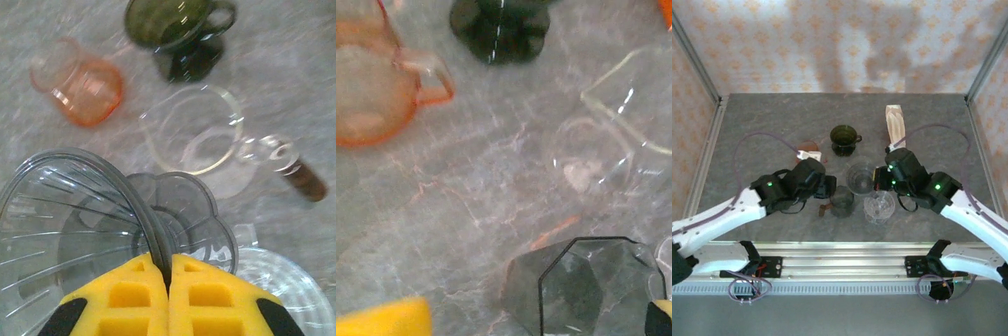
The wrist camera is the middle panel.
### How far forward, along the gripper's axis, is the grey dripper seen at 595,318 from the tips of the jaws, in cm? Round it. Reply in plain English.
Close to 6 cm.

